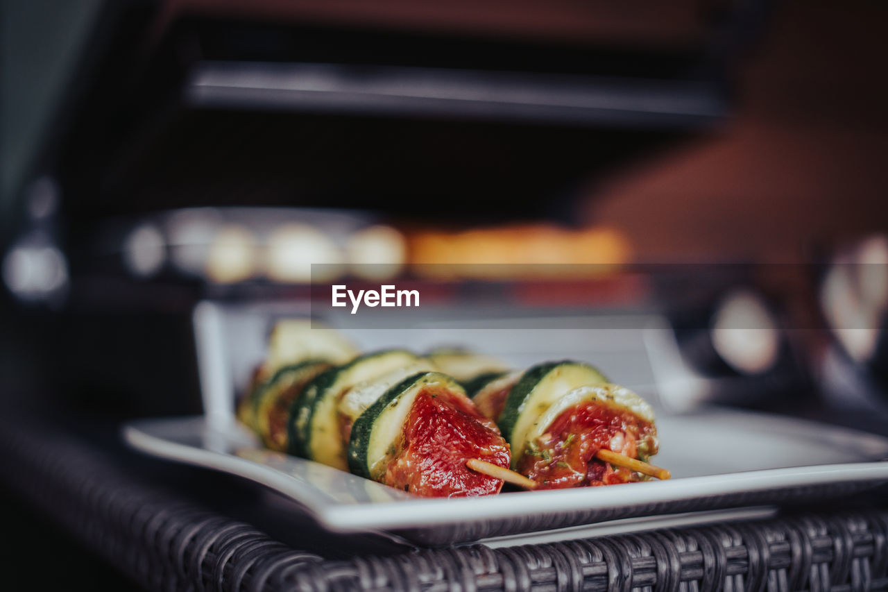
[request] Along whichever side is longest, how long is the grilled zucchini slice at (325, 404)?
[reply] 50 mm
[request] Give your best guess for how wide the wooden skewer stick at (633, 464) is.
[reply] 3 mm
